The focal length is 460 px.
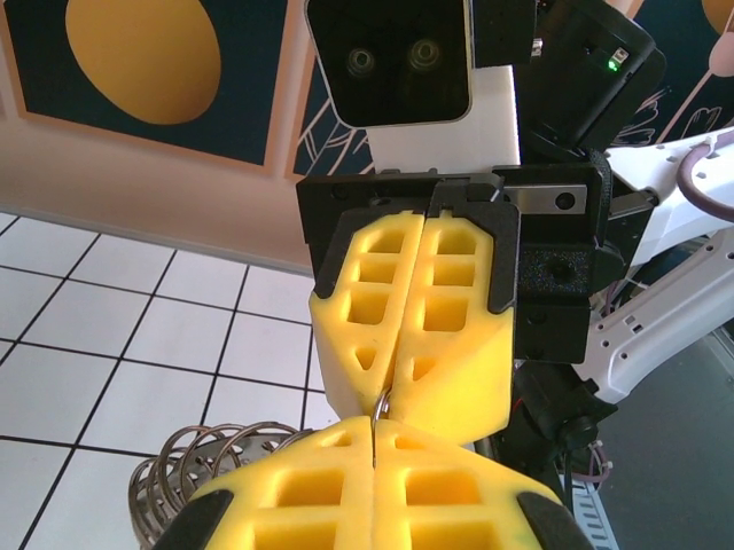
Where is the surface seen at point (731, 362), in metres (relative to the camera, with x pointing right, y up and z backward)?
(0.638, -0.148, -0.783)

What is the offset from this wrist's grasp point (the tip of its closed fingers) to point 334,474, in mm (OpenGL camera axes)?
(-6, 3, 23)

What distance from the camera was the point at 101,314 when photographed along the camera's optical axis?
20.14 inches

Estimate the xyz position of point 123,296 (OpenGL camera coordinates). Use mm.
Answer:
(-289, -22, -540)

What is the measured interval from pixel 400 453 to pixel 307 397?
45.0cm

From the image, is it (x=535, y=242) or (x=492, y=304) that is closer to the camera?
(x=492, y=304)

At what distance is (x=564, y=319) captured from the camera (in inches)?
6.10

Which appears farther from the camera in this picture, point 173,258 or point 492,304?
point 173,258

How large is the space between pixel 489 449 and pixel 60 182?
680 millimetres

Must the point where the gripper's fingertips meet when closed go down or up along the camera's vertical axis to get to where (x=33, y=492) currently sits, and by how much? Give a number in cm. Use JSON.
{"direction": "down", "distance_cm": 14.1}

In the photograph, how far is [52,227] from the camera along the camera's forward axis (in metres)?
0.593

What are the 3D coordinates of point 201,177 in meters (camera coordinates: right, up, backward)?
(-0.234, 0.144, -0.648)

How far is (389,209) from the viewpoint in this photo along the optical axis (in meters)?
0.140

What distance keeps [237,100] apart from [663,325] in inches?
21.14

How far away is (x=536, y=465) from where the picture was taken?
0.475 metres

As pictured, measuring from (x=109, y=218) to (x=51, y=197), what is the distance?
0.083 metres

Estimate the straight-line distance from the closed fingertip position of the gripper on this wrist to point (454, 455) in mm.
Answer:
24

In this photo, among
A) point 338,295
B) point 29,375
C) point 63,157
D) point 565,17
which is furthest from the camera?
point 63,157

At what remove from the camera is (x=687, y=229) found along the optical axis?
0.272 meters

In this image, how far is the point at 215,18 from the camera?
0.523 meters

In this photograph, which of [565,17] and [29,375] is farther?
[29,375]

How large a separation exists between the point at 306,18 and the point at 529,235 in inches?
3.84

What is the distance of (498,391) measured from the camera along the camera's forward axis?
10.6 centimetres

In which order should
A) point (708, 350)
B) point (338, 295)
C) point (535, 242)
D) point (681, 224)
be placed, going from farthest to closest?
point (708, 350)
point (681, 224)
point (535, 242)
point (338, 295)

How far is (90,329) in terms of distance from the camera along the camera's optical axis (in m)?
0.493

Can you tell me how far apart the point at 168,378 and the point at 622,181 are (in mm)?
447

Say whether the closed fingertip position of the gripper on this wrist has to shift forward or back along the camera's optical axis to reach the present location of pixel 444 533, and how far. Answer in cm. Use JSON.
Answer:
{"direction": "back", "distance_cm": 3.5}
